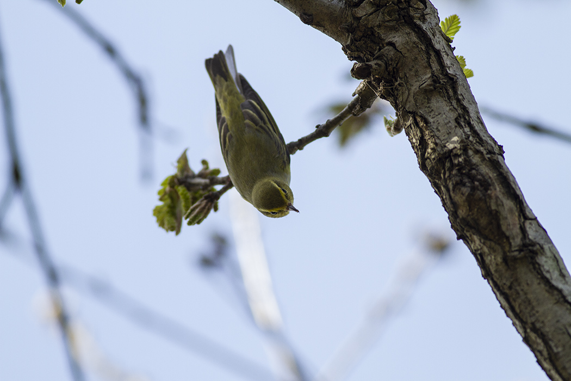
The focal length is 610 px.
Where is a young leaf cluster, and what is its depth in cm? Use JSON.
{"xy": [187, 195], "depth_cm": 35.6}
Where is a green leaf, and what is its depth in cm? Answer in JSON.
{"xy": [169, 207], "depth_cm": 36.1}
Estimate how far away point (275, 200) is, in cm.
46.6
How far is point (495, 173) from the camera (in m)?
0.212
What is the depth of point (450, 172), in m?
0.215
